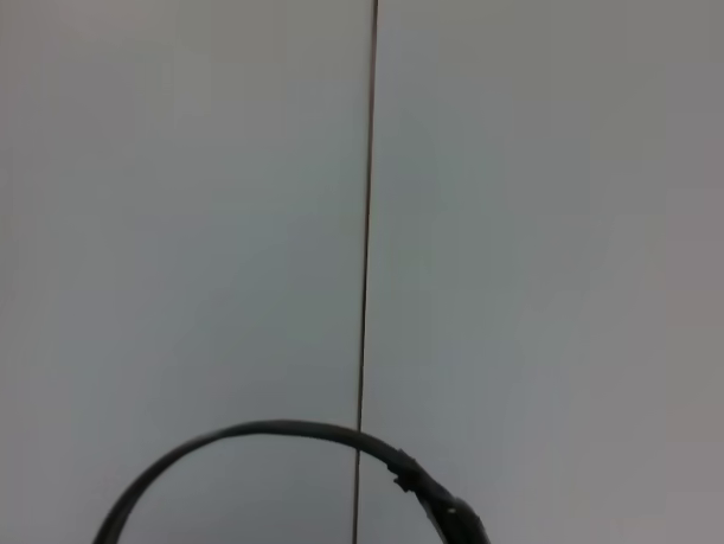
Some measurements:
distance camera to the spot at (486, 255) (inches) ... 18.1
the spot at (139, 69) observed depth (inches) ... 19.1
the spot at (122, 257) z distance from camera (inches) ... 19.1
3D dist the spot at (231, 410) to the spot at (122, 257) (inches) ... 4.9
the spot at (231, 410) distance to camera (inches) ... 18.7
